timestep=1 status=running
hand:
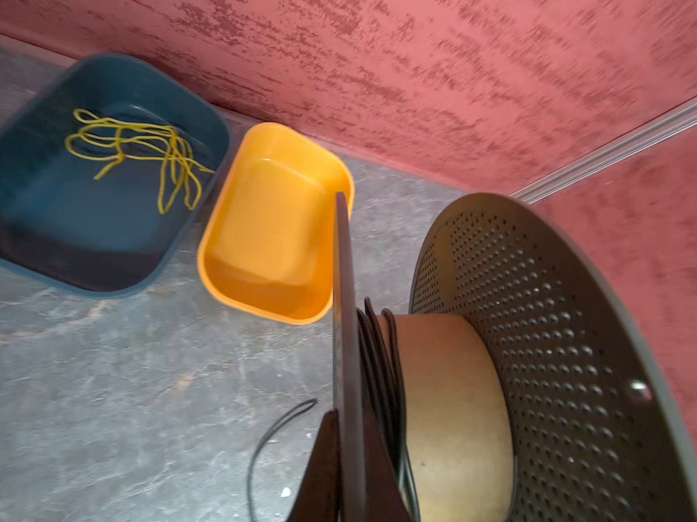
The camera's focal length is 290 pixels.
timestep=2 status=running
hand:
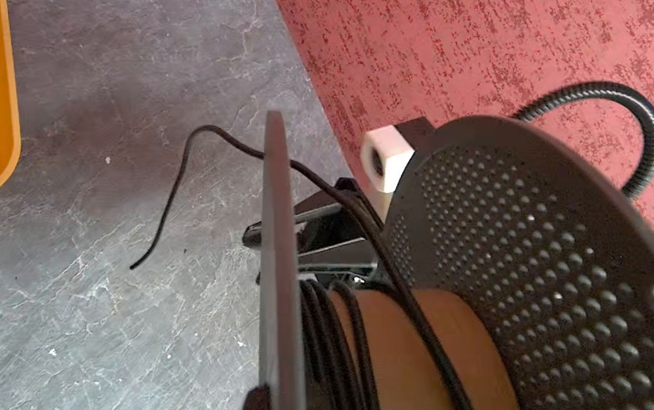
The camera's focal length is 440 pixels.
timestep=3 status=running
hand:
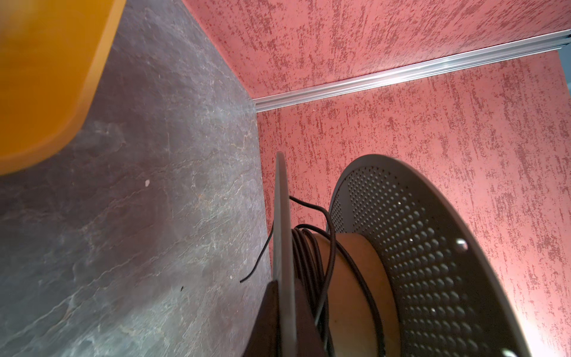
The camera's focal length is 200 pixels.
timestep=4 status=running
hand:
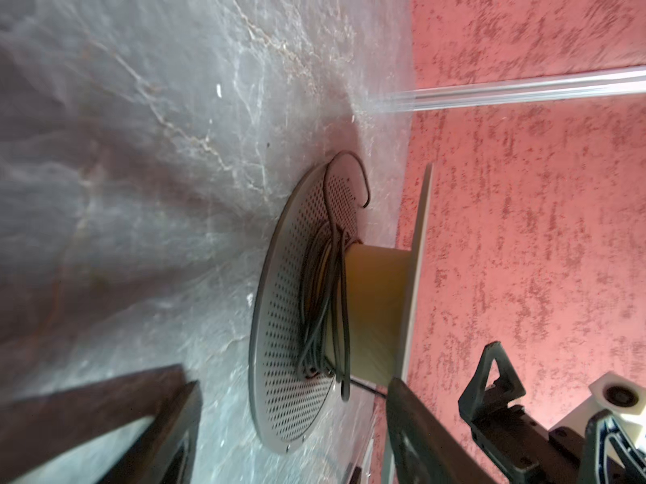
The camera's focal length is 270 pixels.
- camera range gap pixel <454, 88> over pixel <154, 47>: 615 millimeters
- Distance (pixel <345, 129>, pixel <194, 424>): 206 millimeters
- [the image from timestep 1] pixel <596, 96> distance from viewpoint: 495 millimeters
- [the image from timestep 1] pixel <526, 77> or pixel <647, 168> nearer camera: Pixel <526, 77>
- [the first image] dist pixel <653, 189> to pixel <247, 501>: 845 millimeters
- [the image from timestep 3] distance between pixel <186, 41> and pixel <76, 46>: 248 millimeters
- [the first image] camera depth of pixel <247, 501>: 325 millimeters
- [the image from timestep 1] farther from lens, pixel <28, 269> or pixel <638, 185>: Pixel <638, 185>
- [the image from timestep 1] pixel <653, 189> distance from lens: 580 millimeters
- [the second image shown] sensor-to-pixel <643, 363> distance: 87 millimeters
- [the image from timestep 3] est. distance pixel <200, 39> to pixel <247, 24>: 107 millimeters
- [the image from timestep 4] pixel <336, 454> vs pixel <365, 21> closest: Pixel <365, 21>
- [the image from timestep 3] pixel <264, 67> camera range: 553 millimeters
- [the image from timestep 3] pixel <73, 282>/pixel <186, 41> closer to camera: Pixel <73, 282>
